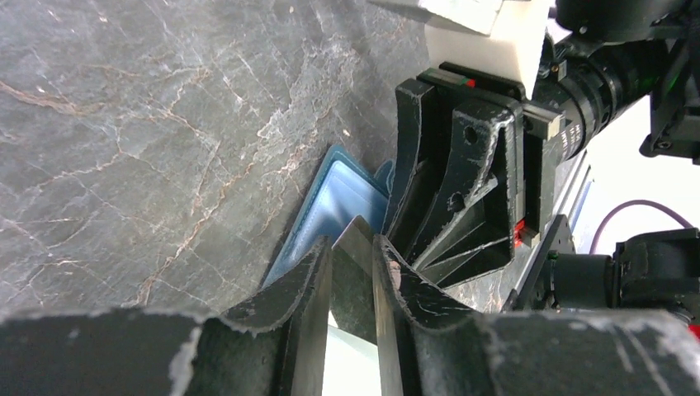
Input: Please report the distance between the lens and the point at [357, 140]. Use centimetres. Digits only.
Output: 22.6
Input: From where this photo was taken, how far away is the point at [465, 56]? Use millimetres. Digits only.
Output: 161
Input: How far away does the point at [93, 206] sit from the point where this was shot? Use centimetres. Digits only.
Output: 12.9
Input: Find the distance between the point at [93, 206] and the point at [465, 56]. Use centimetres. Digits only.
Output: 16.3
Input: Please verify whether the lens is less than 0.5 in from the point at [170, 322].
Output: No.
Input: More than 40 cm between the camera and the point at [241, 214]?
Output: No.
